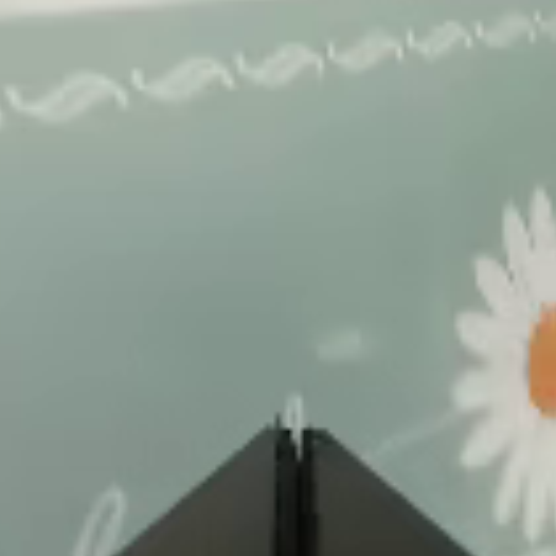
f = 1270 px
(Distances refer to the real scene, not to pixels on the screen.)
The spot at pixel x=60, y=304 lies at a distance from the spot at pixel x=18, y=452 of about 0.035 meters.
The distance of the spot at pixel x=526, y=135 from the spot at pixel x=394, y=246 is about 0.075 meters.
The distance between the camera and the spot at pixel x=526, y=135 comes out to 0.416 meters.
Going straight from the spot at pixel x=399, y=97 to the spot at pixel x=235, y=420 covers 0.109 meters.
The spot at pixel x=394, y=246 is farther from the camera than the spot at pixel x=60, y=304 by 0.080 meters.
In this photo, of the spot at pixel x=235, y=420 and the spot at pixel x=18, y=452, the one closer to the camera is the spot at pixel x=18, y=452.
When the spot at pixel x=548, y=405 and the spot at pixel x=399, y=97 are compared by distance to the camera, the closer is the spot at pixel x=399, y=97.
